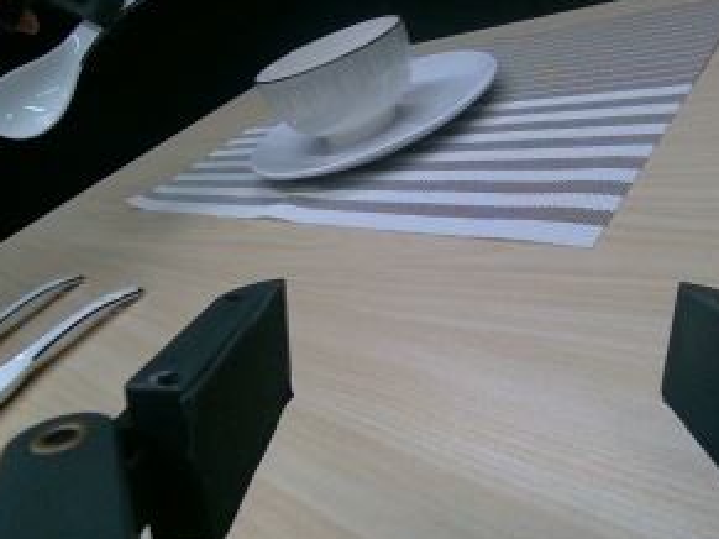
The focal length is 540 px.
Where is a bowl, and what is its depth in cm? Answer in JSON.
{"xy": [332, 87], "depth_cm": 34.4}
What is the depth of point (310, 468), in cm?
17.4
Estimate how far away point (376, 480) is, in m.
0.161
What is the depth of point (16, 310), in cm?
35.9
